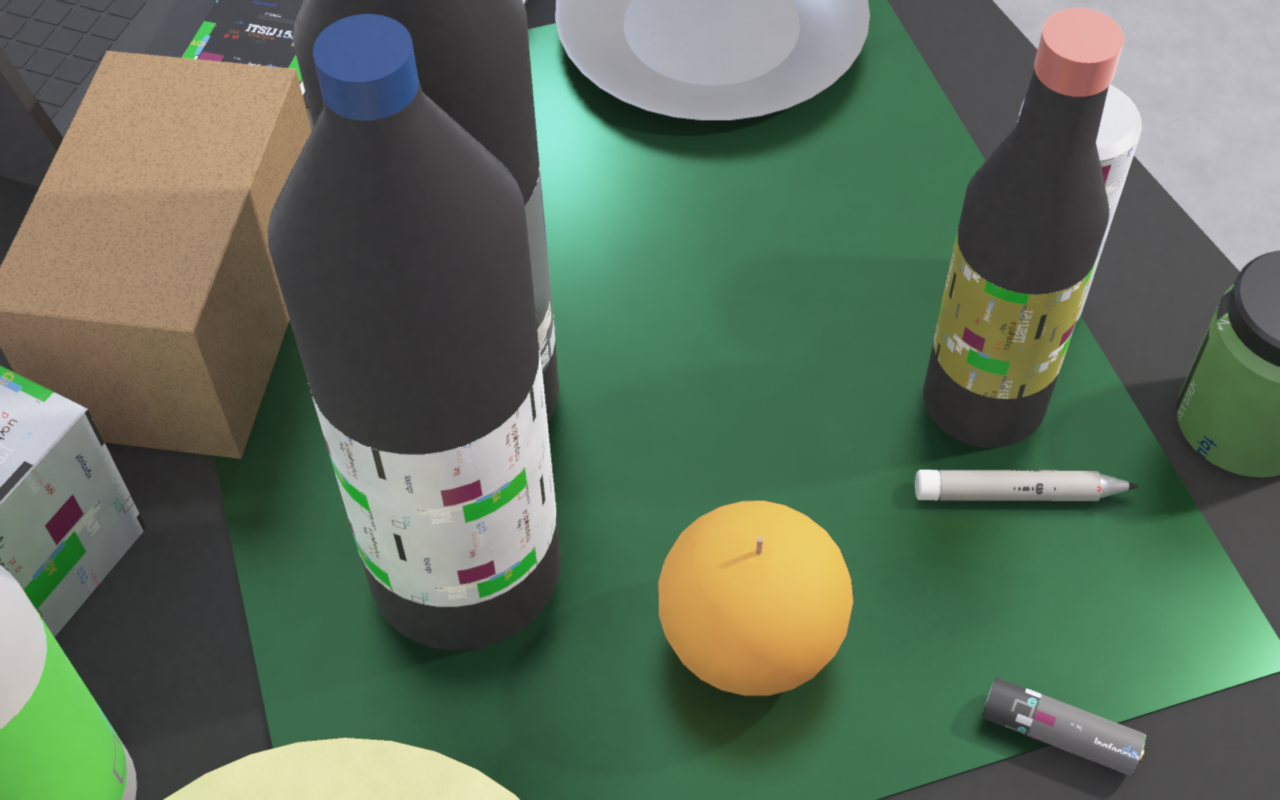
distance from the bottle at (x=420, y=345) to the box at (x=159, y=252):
23.6 cm
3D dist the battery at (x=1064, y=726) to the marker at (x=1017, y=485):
12.2 cm
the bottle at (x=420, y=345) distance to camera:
54.6 cm
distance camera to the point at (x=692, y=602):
66.4 cm
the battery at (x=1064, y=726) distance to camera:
68.0 cm
